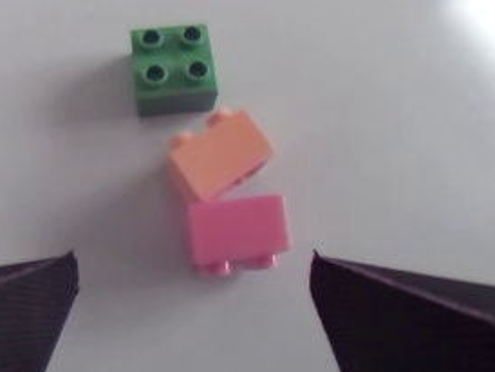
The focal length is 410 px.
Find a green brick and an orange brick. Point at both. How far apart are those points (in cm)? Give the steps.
Green brick: pixel (176, 74), depth ~ 15.3 cm
Orange brick: pixel (219, 156), depth ~ 13.5 cm
Difference across the image ~ 3.5 cm
Depth difference = 15.3 - 13.5 = 1.8 cm
Straight-line distance = sqrt(difference across the image**2 + depth difference**2) = sqrt(3.5**2 + 1.8**2) = 3.9 cm
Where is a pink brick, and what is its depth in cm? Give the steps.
Position in the image: (239, 232)
Edge pixels: (191, 242), (286, 228)
Apparent size = sqrt((286 - 191)**2 + (242 - 228)**2) = 96 px
True size ~ 3.1 cm
Depth = focal length * true size / apparent size = 410 * 3.1 / 96 = 13.2 cm
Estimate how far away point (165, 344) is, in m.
0.145
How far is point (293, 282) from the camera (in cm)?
15.5
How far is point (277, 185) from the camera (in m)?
0.165
